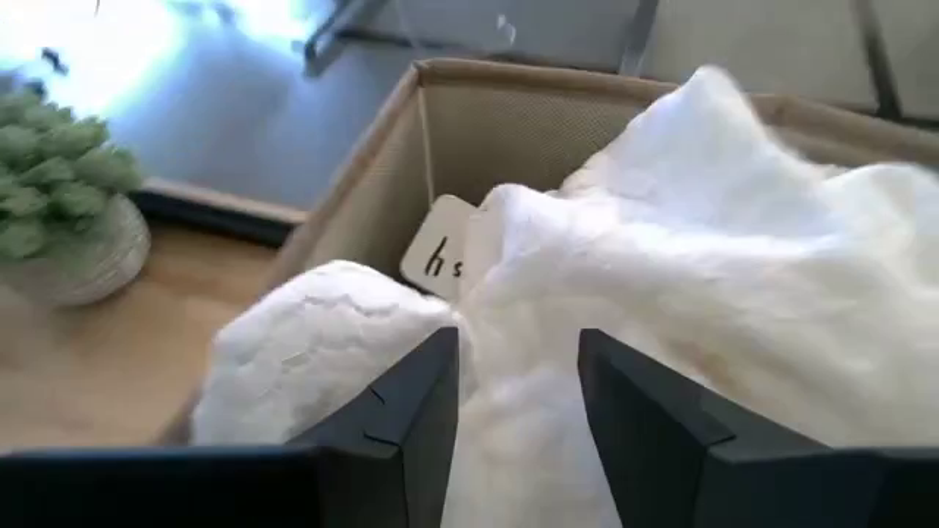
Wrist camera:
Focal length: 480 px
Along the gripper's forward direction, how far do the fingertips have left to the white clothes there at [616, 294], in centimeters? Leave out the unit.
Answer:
2.5
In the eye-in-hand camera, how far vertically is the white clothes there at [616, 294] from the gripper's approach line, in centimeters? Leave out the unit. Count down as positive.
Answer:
-0.2
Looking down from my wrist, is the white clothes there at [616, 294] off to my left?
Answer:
no
